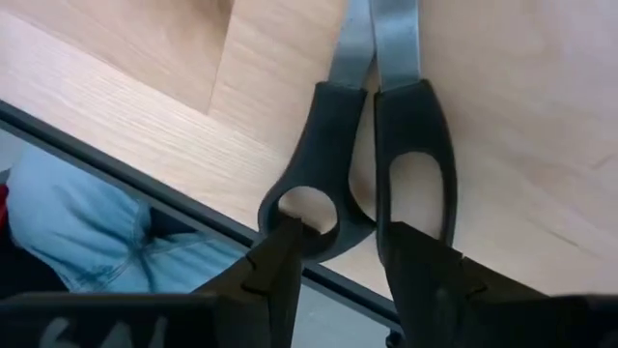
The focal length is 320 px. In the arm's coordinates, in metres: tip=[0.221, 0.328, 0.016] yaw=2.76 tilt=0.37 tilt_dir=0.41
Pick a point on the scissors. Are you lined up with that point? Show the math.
Scissors: at (379, 34)
Spot straight below the gripper: (345, 213)
Gap right in the picture ≈ 0.004 m
Gap up in the picture ≈ 0.060 m
Picture right, in the arm's axes = (cos(yaw), sin(yaw)) = (cos(2.76), sin(2.76)) = (-0.928, 0.372)
Picture up, in the arm's axes = (-sin(yaw), cos(yaw)) = (-0.372, -0.928)
Move = gap right · picture right + gap up · picture up = 0.004 · (-0.928, 0.372) + 0.060 · (-0.372, -0.928) = (-0.026, -0.054) m
New position = tip + move = (0.221, 0.328) + (-0.026, -0.054) = (0.195, 0.274) m
Length of the move = √((-0.026)² + (-0.054)²) = 0.060 m
Lined up (within 0.02 m)? 0.060 ≥ 0.02, so no
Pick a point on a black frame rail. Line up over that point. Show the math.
Black frame rail: at (20, 124)
Spot straight below the gripper: (345, 213)
Gap right in the picture ≈ -0.167 m
Gap up in the picture ≈ 0.008 m
Picture right, in the arm's axes = (cos(yaw), sin(yaw)) = (cos(2.76), sin(2.76)) = (-0.928, 0.372)
Picture up, in the arm's axes = (-sin(yaw), cos(yaw)) = (-0.372, -0.928)
Move = gap right · picture right + gap up · picture up = -0.167 · (-0.928, 0.372) + 0.008 · (-0.372, -0.928) = (0.152, -0.070) m
New position = tip + move = (0.221, 0.328) + (0.152, -0.070) = (0.373, 0.258) m
Length of the move = √(0.152² + (-0.070)²) = 0.167 m
Lined up already (within 0.02 m)? 0.167 ≥ 0.02, so no
